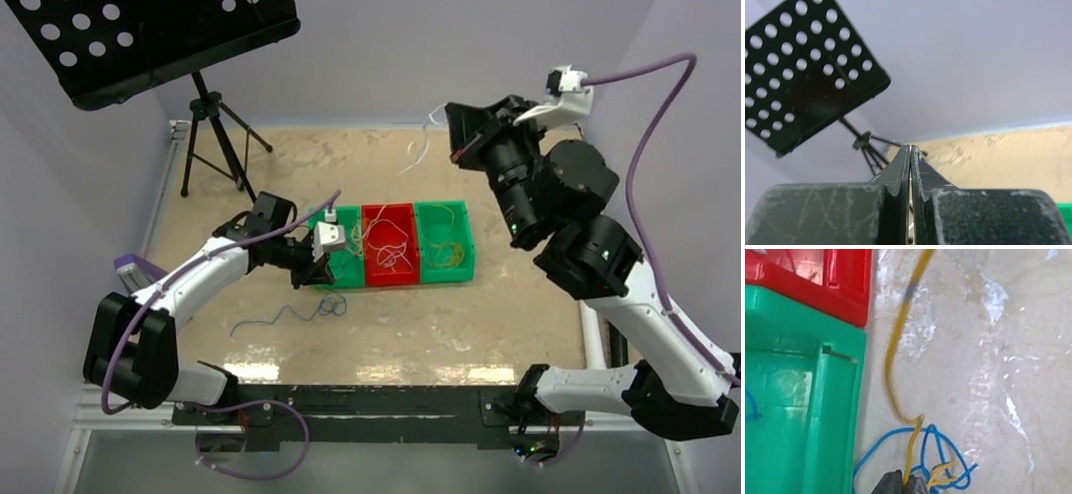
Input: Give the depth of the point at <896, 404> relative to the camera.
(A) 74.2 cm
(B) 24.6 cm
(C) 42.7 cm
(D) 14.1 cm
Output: (B)
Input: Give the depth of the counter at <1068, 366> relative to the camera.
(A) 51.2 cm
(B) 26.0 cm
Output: (B)
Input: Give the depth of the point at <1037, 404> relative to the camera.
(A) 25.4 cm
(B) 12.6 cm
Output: (A)
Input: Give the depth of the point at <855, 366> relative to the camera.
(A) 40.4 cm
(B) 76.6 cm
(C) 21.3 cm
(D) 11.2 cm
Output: (C)
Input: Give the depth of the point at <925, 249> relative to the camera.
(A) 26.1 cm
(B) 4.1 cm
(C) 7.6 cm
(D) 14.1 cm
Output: (A)
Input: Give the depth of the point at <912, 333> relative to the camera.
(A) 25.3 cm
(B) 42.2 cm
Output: (A)
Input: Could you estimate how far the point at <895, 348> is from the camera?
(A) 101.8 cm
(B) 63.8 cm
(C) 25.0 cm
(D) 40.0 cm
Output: (C)
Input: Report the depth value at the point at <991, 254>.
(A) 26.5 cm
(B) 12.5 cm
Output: (A)
